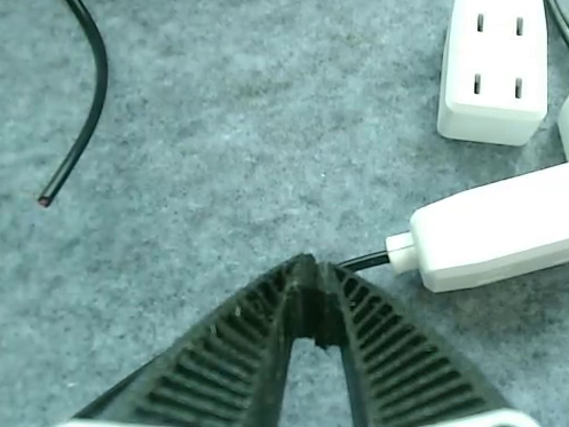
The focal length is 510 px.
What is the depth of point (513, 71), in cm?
15.2
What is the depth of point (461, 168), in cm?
16.3
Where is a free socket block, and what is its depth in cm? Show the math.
Position in the image: (490, 63)
Edges: (443, 56), (546, 64)
Apparent span = √((546 − 443)² + (64 − 56)²) = 103 px
True span ≈ 3.0 cm
Distance from the camera = focal length × true span / apparent span = 510 × 3.0 / 103 = 14.9 cm
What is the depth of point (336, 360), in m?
0.144
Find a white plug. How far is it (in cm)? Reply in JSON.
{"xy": [512, 230], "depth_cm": 12.8}
